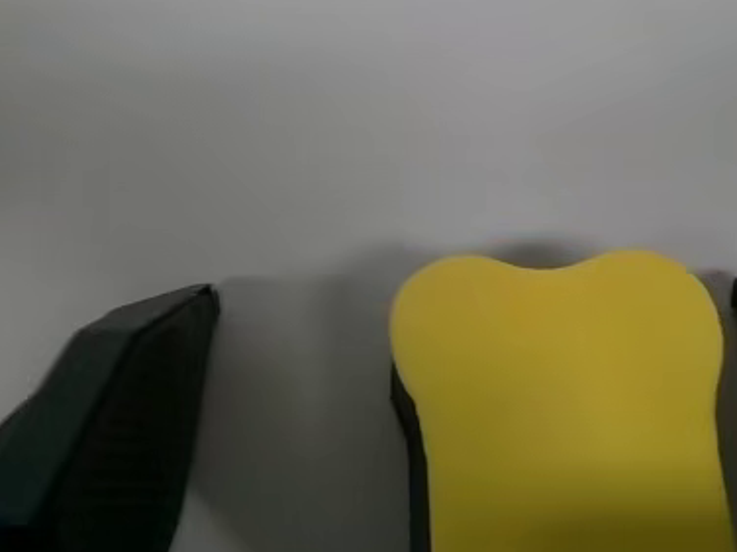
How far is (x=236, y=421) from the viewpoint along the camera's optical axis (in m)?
0.098

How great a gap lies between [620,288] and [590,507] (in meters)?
0.024

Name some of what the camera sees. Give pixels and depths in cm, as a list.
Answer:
- yellow eraser [561,459]: 7.9 cm

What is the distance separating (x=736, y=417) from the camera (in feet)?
0.323

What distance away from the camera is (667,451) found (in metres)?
0.080

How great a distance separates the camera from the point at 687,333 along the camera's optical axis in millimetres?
85

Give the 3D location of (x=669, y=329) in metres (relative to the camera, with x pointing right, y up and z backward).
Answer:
(0.033, -0.006, -0.085)

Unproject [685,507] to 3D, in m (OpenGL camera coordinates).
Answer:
(0.032, -0.024, -0.078)

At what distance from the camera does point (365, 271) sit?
104 mm

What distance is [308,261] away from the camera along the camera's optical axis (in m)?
0.105

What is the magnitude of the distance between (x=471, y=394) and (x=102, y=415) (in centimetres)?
3.6

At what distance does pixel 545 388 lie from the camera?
0.081 metres

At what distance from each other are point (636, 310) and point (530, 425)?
0.018 metres

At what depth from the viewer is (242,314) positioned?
10.3 cm

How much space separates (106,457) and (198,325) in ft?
0.077
